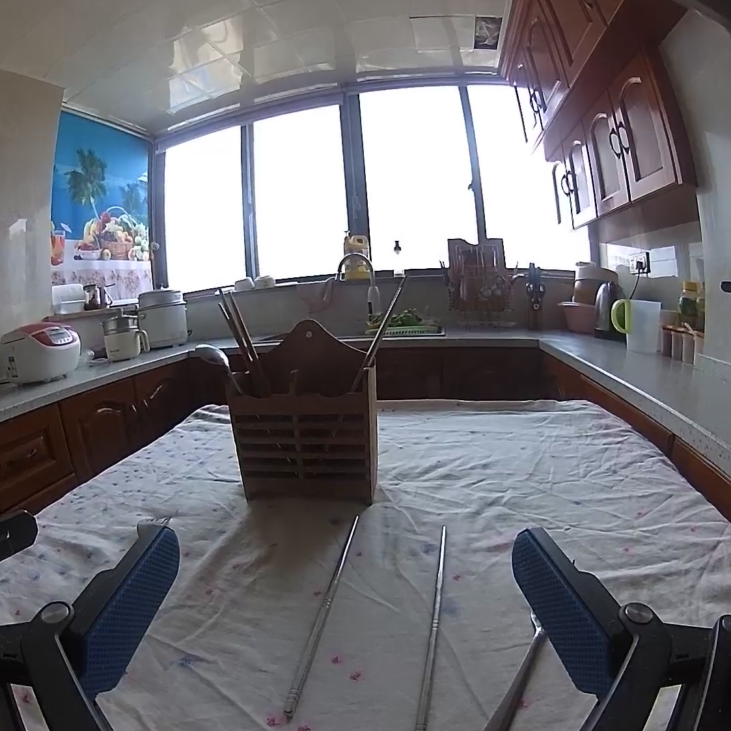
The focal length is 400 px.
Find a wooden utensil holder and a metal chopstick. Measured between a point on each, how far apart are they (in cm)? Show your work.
Wooden utensil holder: pixel (300, 445), depth ≈ 39.9 cm
Metal chopstick: pixel (325, 606), depth ≈ 25.9 cm
Difference in the image plane ≈ 10.8 cm
Depth difference = 39.9 − 25.9 = 14.0 cm
Straight-line distance = √(difference in the image plane² + depth difference²) = √(10.8² + 14.0²) = 17.7 cm
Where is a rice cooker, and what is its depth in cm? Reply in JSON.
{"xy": [40, 351], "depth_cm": 107.4}
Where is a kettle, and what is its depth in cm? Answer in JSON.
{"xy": [607, 292], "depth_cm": 122.4}
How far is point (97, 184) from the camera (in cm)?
168.1
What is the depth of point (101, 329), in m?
1.722
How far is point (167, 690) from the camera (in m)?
0.179
